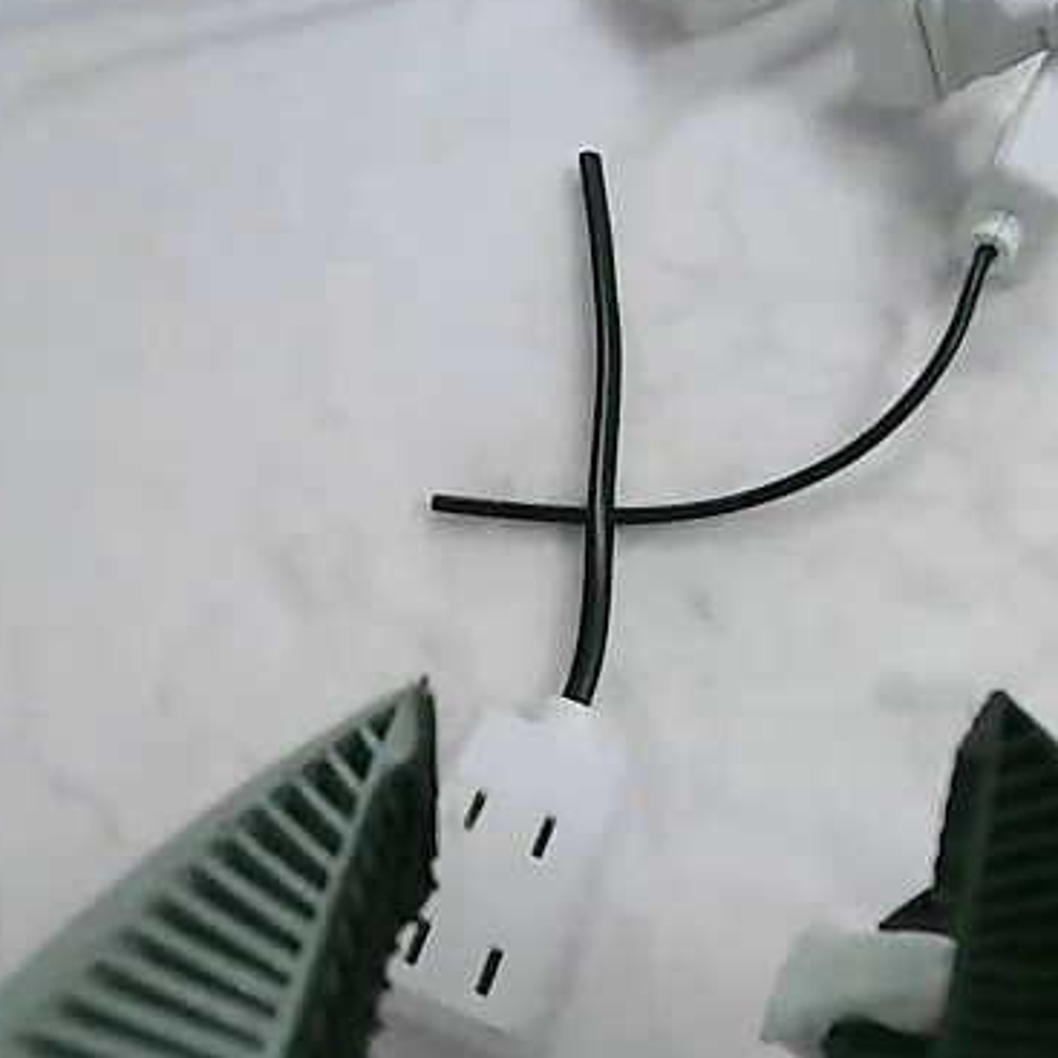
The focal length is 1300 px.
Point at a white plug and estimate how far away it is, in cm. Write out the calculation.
Location: (531, 788)
Edge pixels: (458, 1036), (558, 699)
Apparent size = √((558 − 458)² + (1036 − 699)²) = 352 px
Real size ≈ 5.7 cm
Depth = focal length × real size / apparent size = 1300 × 5.7 / 352 = 21.1 cm
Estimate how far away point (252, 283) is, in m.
0.292
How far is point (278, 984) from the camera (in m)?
0.090
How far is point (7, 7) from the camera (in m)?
0.352
